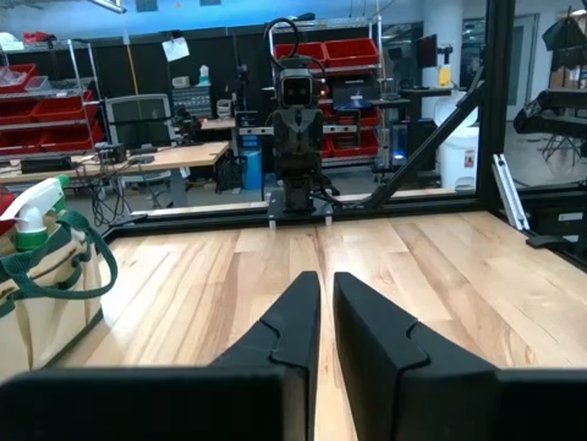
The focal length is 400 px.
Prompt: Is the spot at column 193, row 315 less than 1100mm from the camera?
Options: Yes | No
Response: Yes

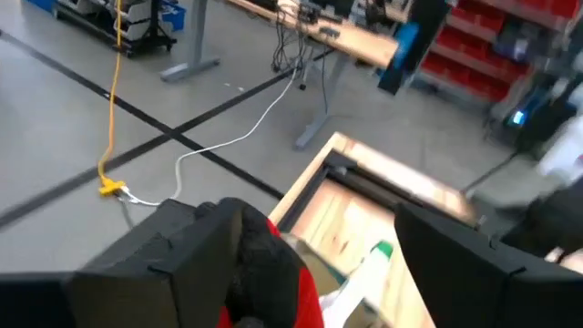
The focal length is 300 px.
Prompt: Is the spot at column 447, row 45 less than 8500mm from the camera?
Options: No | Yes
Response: Yes

